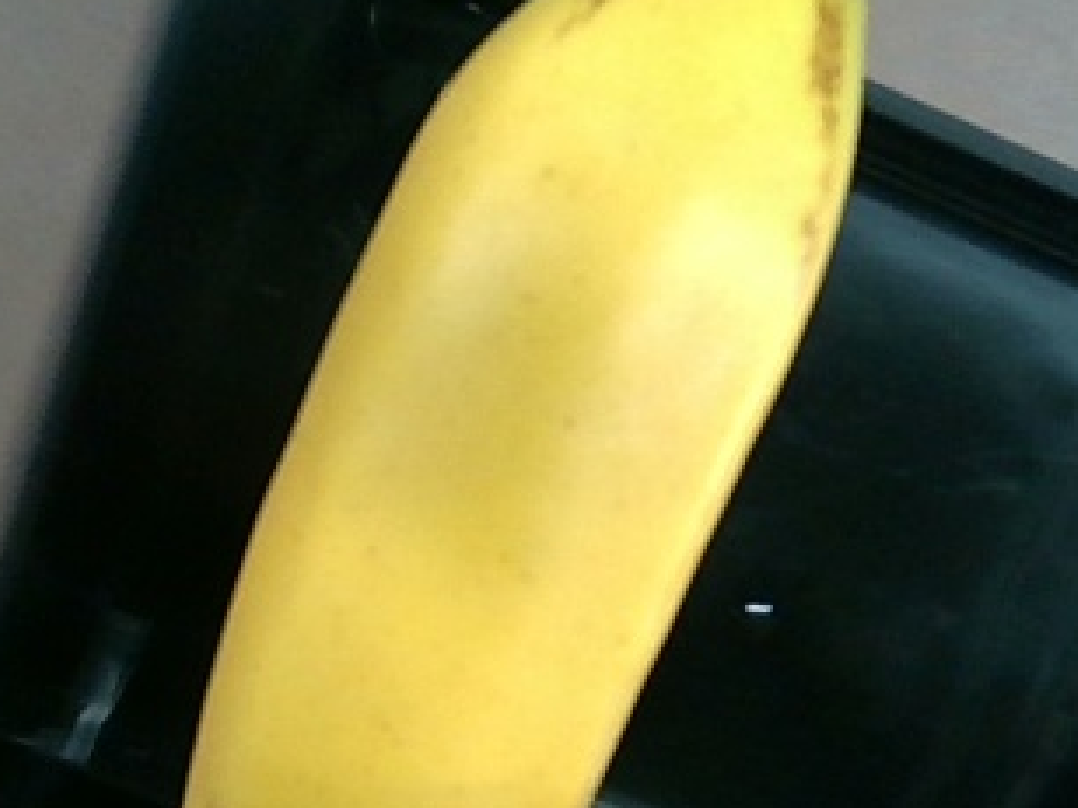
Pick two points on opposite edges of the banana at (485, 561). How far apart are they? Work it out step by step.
Actual span: about 3.7 cm
Opposite edges: (270, 488), (671, 624)
Span in the image = sqrt((671 - 270)^2 + (624 - 488)^2) = 423 px
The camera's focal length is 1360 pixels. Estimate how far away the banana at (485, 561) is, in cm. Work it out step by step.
Depth = focal length * actual span / span in the image = 1360 * 3.7 / 423 = 11.9 cm
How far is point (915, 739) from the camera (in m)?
0.343
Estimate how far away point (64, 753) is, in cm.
35.0
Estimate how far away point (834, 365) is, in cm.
31.5
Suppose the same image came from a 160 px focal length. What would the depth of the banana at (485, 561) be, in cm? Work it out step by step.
Depth = focal length * actual span / span in the image = 160 * 3.7 / 423 = 1.4 cm
